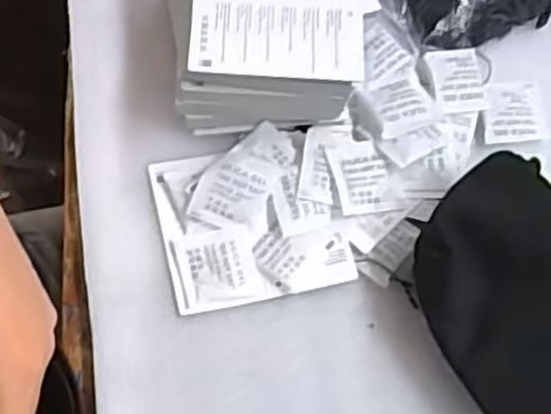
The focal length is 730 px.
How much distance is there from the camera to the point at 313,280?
40.3 cm

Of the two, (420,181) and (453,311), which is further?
(420,181)

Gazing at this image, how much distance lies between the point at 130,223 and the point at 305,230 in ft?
0.321

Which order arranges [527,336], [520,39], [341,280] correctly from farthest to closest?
[520,39]
[341,280]
[527,336]

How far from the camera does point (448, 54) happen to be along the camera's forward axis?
1.534ft

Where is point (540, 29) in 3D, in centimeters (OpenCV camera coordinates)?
(16.3, -10.8, 49.5)

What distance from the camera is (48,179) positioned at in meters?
0.696

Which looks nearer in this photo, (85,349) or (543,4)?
(85,349)

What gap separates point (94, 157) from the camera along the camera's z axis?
42.1cm

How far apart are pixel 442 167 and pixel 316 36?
105 mm

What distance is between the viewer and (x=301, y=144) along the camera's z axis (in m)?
0.434

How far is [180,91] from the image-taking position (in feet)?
1.315

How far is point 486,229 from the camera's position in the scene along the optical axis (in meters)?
0.387

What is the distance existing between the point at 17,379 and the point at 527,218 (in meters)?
0.263

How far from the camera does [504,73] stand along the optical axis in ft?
1.557

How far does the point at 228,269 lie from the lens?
39.6 centimetres

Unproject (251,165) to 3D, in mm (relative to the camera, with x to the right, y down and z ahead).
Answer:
(-14, -22, 407)

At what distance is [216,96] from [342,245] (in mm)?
107

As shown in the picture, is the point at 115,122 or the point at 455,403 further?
the point at 115,122

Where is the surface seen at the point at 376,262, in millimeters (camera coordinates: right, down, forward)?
(56, 31, 412)

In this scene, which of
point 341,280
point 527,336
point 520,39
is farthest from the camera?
point 520,39

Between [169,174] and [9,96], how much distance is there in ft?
0.967

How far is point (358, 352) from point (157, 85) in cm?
19.5
